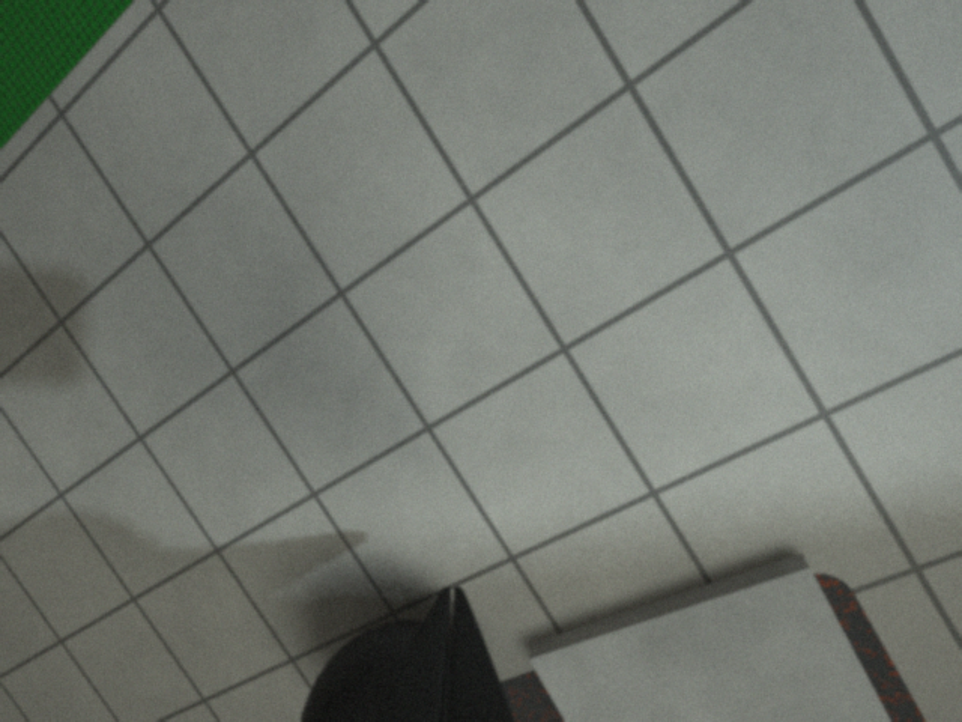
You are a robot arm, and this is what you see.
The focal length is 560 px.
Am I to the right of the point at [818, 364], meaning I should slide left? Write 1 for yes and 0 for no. 0
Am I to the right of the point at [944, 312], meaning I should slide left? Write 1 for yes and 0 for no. 0
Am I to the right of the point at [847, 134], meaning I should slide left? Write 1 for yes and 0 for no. 0
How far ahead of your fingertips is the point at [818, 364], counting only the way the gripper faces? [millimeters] I'd say 19 millimeters.
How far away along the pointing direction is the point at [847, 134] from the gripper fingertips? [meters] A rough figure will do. 0.02 meters ahead.
